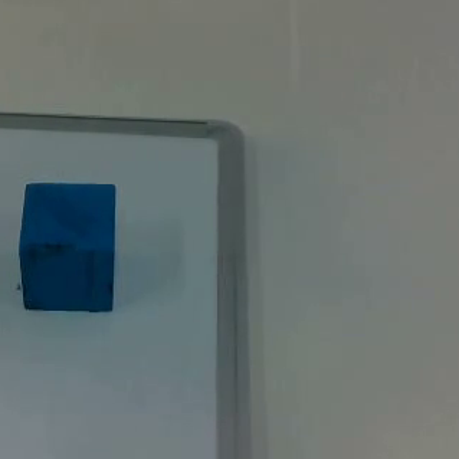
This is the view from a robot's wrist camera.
Determine the length of the blue cube.
About 67 mm

From this photo, how wide is the blue cube?
About 48 mm

What is the distance between the camera and the blue cube?
About 450 mm

